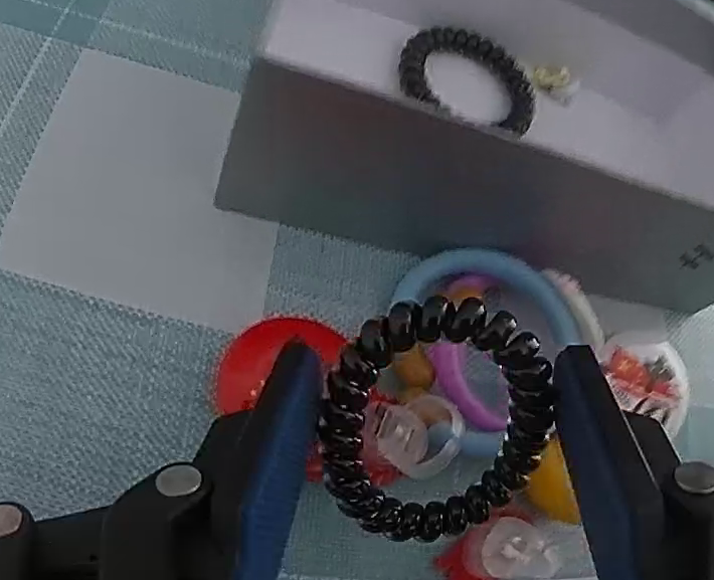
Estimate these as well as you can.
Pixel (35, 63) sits 6.3 inches from the camera.
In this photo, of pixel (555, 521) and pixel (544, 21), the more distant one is pixel (544, 21).
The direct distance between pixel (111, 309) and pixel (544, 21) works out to 6.9 inches.
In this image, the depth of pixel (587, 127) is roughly 8.9 inches.
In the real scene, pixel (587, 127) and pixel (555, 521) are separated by 5.9 inches, point to point.
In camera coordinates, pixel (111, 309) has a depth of 5.8 inches.
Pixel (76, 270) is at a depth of 5.8 inches.
